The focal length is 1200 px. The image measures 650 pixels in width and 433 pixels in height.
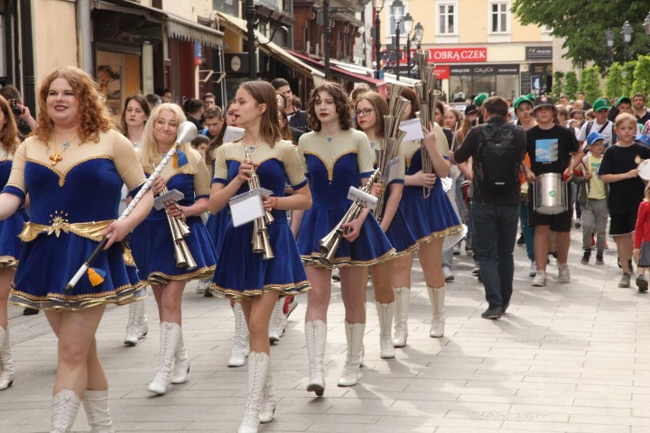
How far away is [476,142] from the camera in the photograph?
1073 cm

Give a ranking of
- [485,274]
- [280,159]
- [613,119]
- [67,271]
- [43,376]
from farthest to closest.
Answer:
[613,119], [485,274], [43,376], [280,159], [67,271]

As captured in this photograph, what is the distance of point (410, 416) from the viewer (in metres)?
6.93

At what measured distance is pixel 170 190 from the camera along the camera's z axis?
781 cm

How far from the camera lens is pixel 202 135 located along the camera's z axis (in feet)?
38.1

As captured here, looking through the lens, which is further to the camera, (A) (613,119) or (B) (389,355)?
(A) (613,119)

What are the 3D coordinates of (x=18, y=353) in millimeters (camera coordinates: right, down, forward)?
(-2355, 1051, 9205)

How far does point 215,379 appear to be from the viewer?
809cm

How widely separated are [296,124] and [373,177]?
25.8 feet

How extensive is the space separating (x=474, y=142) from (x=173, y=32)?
34.2ft

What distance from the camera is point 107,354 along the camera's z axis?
358 inches

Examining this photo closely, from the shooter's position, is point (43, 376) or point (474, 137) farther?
point (474, 137)

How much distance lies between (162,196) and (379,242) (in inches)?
56.0

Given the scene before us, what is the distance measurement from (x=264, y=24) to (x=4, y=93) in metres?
21.0

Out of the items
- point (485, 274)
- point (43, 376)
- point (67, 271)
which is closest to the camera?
point (67, 271)

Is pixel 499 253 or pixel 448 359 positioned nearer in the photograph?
pixel 448 359

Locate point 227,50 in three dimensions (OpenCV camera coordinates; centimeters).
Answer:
(-236, -401, 2884)

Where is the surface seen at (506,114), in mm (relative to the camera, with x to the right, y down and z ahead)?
(1623, -914, 10727)

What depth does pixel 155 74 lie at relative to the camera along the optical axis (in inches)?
921

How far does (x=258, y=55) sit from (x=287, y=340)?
22534mm

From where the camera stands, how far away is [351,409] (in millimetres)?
7094

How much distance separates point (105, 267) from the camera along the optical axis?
564 cm

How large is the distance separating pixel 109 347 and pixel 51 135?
157 inches
